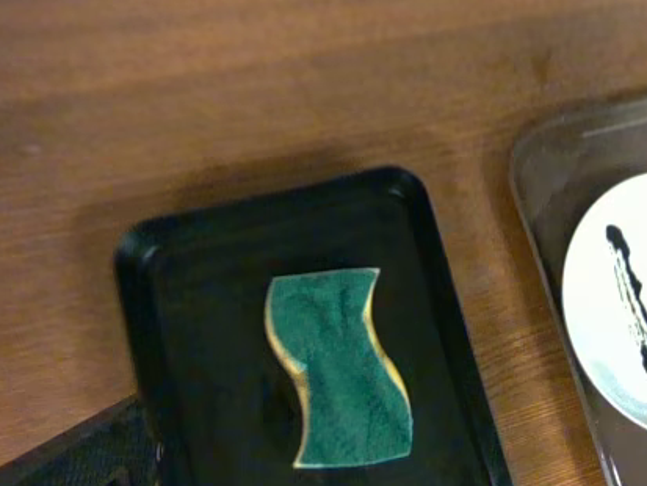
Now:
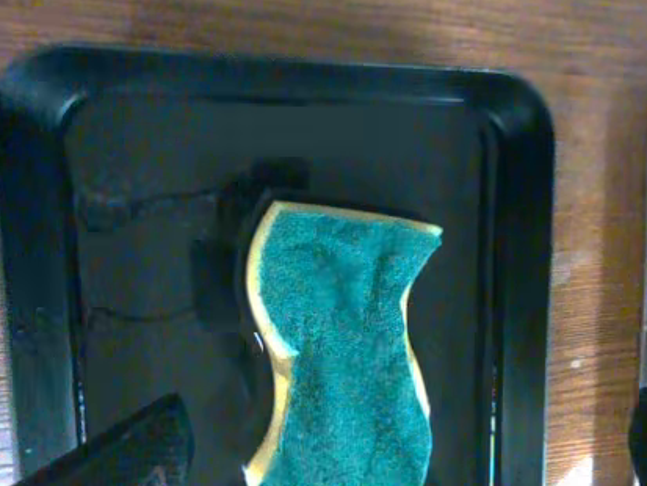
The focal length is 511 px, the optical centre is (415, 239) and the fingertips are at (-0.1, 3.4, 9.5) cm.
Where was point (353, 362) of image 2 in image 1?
[341, 363]
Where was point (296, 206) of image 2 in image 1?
[286, 276]
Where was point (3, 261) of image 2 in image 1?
[133, 360]
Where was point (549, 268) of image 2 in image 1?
[452, 272]
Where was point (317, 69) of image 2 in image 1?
[280, 197]
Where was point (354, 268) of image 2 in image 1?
[327, 303]
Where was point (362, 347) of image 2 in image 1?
[345, 352]
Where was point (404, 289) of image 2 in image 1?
[363, 308]
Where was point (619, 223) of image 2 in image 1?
[513, 238]
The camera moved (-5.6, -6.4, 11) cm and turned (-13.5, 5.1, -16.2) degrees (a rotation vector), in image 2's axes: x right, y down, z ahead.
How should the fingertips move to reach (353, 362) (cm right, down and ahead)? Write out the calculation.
Match in image 1: (341, 363)
Lens distortion: small
With the camera's turn undone = (341, 363) rotated by (13.5, -5.1, 16.2) degrees = (282, 211)
Parallax in y = 211 - 362 = -151 px
Pixels from centre = 211 - 239 = -28 px
Depth = (focal length * move down - pixels from centre * move ahead) / parallax = (511 * (-6.4) - (-28) * 11) / (-151) = (-3270.4 - (-308)) / (-151) = -2962.4 / (-151) = 19.6 cm
Right of the camera = (x - centre x) * depth / focal length = (353 - 415) * 19.6 / 511 = -2.4 cm
Down from the camera = (y - centre y) * depth / focal length = (362 - 239) * 19.6 / 511 = 4.7 cm
From the fingertips = (right, down, depth) - fingertips = (-2.4, 4.7, 19.6) - (-0.1, 3.4, 9.5) = (-2.3, 1.3, 10.1) cm
If I closed now, would that point be between the fingertips? no
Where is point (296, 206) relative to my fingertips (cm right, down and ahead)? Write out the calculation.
Match in image 1: (286, 276)
Lens distortion: small
With the camera's turn undone = (286, 276) rotated by (13.5, -5.1, 16.2) degrees = (246, 109)
Parallax in y = 109 - 206 = -97 px
Pixels from centre = 109 - 239 = -130 px
Depth = (focal length * move down - pixels from centre * move ahead) / parallax = (511 * (-6.4) - (-130) * 11) / (-97) = (-3270.4 - (-1430)) / (-97) = -1840.4 / (-97) = 19.0 cm
Right of the camera = (x - centre x) * depth / focal length = (296 - 415) * 19.0 / 511 = -4.4 cm
Down from the camera = (y - centre y) * depth / focal length = (206 - 239) * 19.0 / 511 = -1.2 cm
From the fingertips = (right, down, depth) - fingertips = (-4.4, -1.2, 19.0) - (-0.1, 3.4, 9.5) = (-4.3, -4.6, 9.5) cm
If I closed now, would that point be between the fingertips? no
